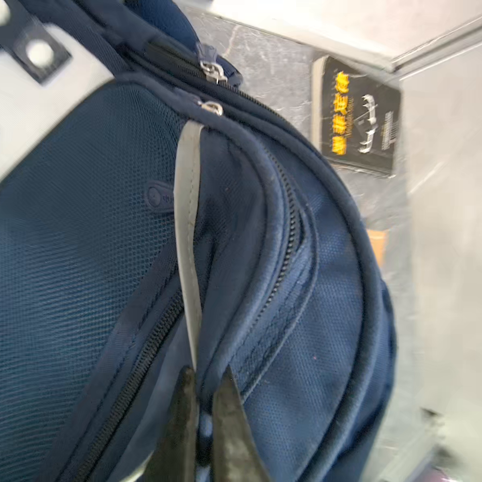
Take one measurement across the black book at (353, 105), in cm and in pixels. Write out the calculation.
True span ≈ 14.8 cm
Opposite edges: (345, 166), (359, 71)
Apparent span = √((359 − 345)² + (166 − 71)²) = 96 px
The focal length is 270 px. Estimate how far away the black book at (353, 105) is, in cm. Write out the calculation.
Depth = focal length × true span / apparent span = 270 × 14.8 / 96 = 41.6 cm
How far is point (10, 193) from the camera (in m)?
0.143
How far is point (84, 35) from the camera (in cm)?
16.3
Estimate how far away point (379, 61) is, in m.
0.541
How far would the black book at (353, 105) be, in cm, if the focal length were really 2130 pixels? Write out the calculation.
Depth = focal length × true span / apparent span = 2130 × 14.8 / 96 = 328.4 cm
